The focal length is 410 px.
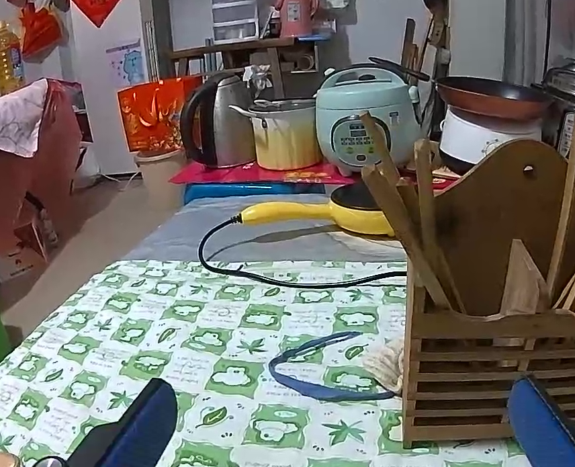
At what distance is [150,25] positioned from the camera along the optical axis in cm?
203.4

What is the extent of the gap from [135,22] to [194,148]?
152.9 centimetres

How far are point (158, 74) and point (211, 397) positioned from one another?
87.98 inches

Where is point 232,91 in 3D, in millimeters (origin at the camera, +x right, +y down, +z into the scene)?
(-135, -330, 922)

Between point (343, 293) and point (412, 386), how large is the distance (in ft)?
0.689

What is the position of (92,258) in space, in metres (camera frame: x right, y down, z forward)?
(-0.833, 0.090, 1.617)

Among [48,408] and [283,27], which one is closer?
[48,408]

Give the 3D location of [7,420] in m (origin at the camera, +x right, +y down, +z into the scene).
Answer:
(-0.259, 0.157, 0.280)

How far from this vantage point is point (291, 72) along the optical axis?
6.458ft

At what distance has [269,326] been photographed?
15.49 inches

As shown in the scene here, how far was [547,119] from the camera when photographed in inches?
28.54

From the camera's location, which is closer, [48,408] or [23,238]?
[48,408]

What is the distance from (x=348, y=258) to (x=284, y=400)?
26.2 centimetres

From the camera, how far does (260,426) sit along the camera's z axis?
27.4 centimetres

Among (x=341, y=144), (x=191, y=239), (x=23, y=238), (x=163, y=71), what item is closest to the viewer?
(x=191, y=239)

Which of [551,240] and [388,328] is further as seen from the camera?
[388,328]

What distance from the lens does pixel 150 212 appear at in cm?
194.8

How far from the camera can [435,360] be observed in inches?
8.29

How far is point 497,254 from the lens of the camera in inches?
9.29

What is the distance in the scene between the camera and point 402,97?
2.459ft

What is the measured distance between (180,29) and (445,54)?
60.50 inches

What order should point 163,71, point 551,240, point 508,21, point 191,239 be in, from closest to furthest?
point 551,240
point 191,239
point 508,21
point 163,71

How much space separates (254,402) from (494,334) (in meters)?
0.188
